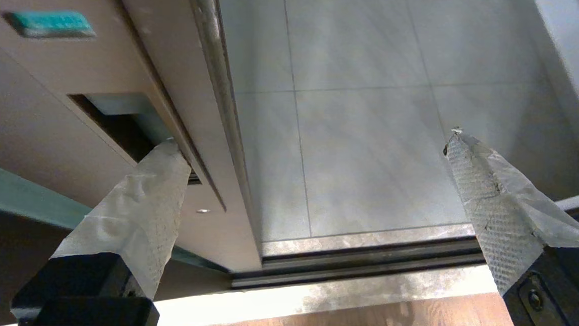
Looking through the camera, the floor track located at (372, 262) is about 1.17 m away.
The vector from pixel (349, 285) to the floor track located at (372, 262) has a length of 0.12 m.
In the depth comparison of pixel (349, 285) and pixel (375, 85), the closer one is pixel (349, 285).
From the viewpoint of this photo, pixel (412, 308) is 1.12 m away.
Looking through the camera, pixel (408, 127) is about 1.35 m away.
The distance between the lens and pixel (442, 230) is 1.24 m.
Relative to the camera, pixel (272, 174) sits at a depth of 1.27 m.
